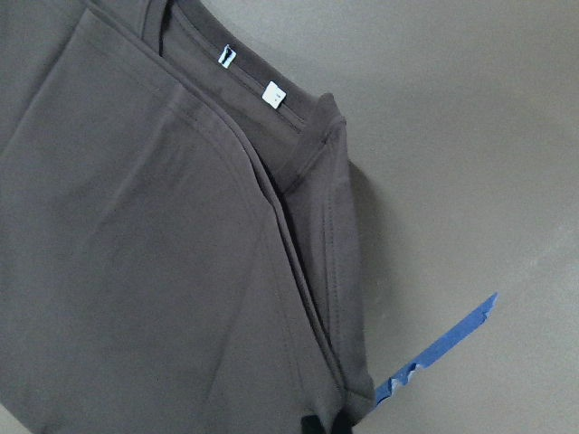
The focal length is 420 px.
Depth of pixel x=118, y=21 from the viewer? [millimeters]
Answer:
313 mm
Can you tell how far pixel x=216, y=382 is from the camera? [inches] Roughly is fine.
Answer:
12 in
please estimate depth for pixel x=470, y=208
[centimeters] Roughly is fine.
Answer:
27 cm
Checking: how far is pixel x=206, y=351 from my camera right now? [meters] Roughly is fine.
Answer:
0.31 m
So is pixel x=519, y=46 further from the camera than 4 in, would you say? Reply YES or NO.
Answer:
YES
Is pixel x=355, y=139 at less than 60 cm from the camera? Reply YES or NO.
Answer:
YES
